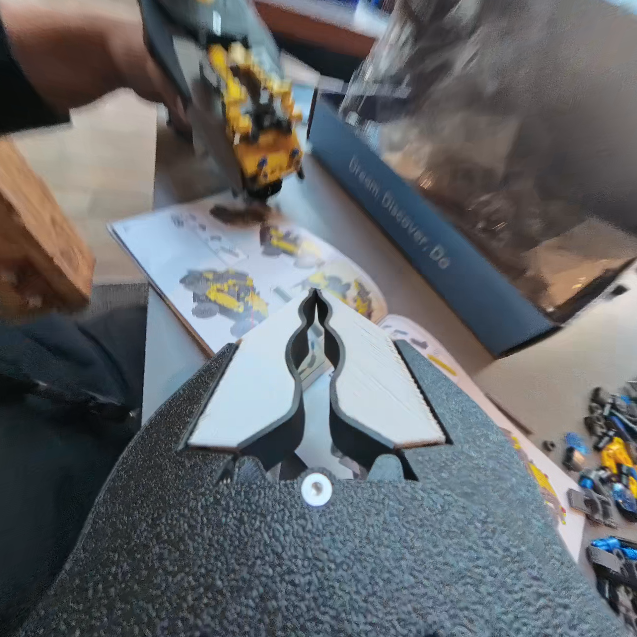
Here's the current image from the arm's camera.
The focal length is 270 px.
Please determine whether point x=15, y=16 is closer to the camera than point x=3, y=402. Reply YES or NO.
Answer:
NO.
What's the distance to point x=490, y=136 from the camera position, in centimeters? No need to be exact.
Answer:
25
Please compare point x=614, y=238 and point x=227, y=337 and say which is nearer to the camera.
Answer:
point x=227, y=337
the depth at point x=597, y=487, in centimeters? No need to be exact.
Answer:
18
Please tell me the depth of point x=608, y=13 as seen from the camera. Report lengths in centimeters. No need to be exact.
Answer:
16
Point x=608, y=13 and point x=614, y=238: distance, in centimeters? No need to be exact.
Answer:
15
